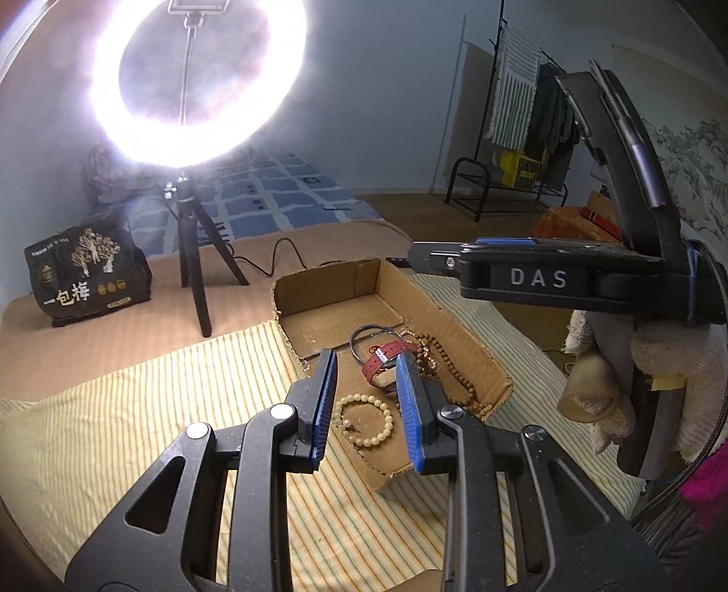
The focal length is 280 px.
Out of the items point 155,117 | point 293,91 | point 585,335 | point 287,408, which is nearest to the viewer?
point 287,408

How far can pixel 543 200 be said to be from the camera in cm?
263.9

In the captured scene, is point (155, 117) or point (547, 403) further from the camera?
point (547, 403)

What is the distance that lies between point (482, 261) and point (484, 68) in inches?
97.47

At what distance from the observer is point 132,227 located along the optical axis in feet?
1.825

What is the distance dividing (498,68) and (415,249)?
195.7cm

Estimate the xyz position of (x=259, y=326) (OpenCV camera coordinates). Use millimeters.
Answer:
(-138, 51, 350)

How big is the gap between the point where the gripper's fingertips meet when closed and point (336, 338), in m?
0.215

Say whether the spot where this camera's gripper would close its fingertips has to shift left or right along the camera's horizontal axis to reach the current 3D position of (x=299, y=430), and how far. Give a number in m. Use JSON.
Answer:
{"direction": "left", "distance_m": 0.019}

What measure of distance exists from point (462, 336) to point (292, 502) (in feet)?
0.811

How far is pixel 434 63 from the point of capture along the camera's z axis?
4.783 ft

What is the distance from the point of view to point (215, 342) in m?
0.314

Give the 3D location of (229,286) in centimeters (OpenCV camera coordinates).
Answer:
(-21.7, -0.2, 41.6)

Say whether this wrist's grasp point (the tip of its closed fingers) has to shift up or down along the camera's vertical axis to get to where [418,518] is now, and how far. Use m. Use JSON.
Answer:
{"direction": "down", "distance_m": 0.169}

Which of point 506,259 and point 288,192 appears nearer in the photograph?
point 506,259

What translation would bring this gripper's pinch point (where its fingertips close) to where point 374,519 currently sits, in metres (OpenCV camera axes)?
(0.009, 0.166, 0.050)

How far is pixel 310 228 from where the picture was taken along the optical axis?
0.598 meters

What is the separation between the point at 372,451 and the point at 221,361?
0.198m

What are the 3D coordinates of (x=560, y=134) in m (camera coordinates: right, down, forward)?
(1.520, -1.185, 1.536)

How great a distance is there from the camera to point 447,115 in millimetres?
1763

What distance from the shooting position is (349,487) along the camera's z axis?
0.205m

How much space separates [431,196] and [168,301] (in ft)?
6.697

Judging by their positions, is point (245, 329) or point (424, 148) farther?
point (424, 148)

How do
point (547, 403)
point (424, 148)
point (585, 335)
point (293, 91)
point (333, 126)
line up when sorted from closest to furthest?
point (585, 335) → point (547, 403) → point (293, 91) → point (333, 126) → point (424, 148)

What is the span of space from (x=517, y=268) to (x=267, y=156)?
58.22 inches

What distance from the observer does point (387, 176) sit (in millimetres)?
1884

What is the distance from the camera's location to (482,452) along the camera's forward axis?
60 mm
